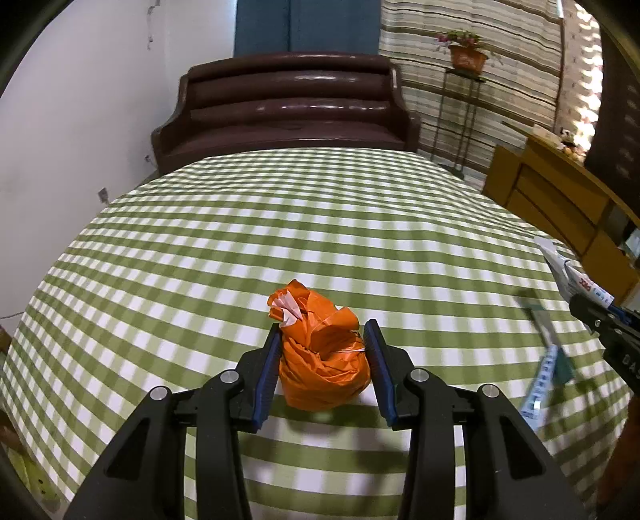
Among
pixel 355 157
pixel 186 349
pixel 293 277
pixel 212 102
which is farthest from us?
pixel 212 102

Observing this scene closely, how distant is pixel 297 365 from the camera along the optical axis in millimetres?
94

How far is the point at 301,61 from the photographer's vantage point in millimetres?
1427

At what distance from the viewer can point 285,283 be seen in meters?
0.20

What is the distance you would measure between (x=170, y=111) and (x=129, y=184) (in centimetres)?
94.3

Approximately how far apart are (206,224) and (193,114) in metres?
2.04

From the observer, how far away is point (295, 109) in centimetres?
158.2

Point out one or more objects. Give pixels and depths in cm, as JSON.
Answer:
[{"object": "orange wad", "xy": [323, 355], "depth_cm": 9.9}]

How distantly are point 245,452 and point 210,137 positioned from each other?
6.212 ft

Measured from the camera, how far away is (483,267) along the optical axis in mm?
214

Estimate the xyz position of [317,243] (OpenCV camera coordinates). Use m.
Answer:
(-0.006, -0.024, 0.235)

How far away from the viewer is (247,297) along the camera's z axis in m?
0.19

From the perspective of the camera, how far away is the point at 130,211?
0.28 meters

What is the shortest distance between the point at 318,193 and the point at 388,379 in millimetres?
274

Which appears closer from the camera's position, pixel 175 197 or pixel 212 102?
pixel 175 197

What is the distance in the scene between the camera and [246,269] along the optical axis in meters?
0.21

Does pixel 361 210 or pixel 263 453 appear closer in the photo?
pixel 263 453

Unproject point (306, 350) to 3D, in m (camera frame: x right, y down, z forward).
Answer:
(-0.007, 0.034, 0.098)
